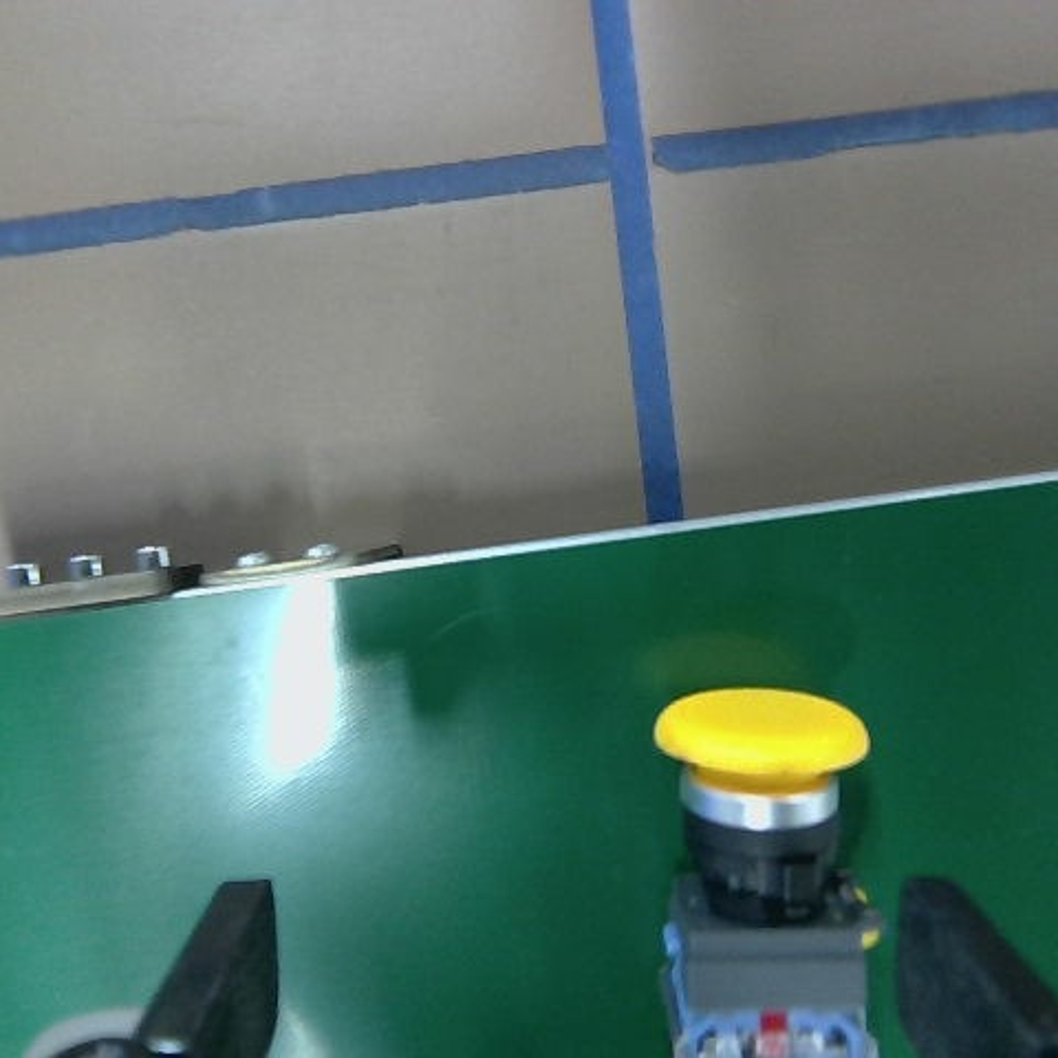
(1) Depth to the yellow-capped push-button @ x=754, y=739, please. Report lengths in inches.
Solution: 7.7 inches
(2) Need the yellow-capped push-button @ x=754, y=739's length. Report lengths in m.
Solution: 0.041 metres
